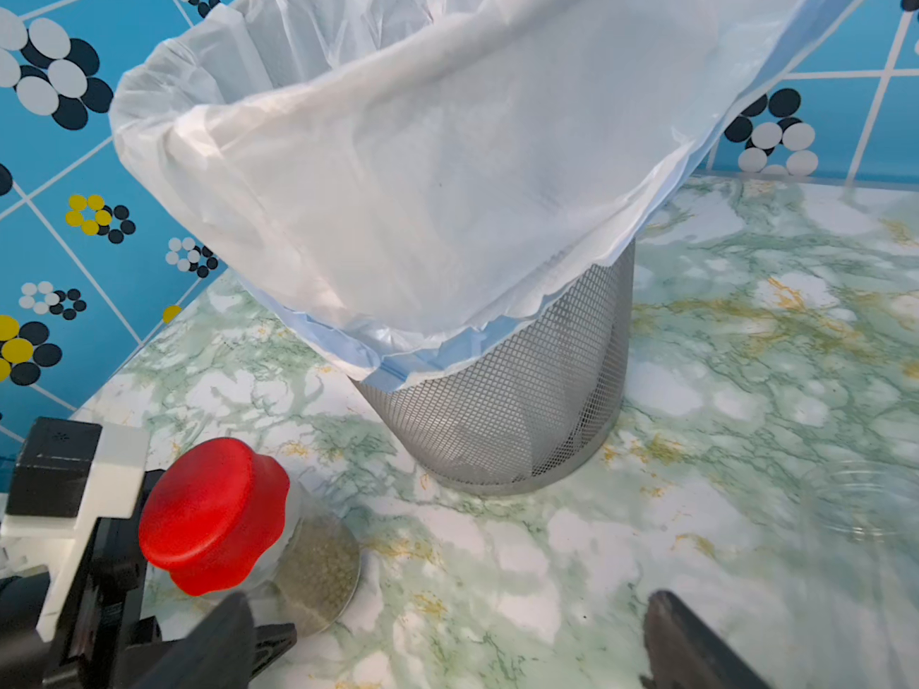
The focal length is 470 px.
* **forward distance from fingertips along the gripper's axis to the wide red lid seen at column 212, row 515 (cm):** 10.9
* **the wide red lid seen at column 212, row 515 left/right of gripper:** left
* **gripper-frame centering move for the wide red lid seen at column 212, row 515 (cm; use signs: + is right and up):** -11.1, -8.3
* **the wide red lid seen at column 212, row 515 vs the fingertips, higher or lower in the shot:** higher
